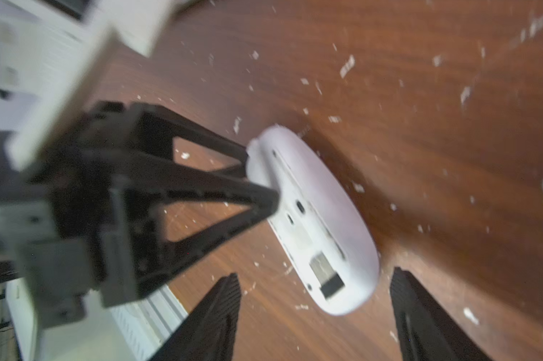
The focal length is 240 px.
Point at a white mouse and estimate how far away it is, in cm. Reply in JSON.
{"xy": [319, 227], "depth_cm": 13.4}
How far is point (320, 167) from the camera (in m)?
0.15
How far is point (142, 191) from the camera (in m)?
0.11
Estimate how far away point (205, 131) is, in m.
0.17
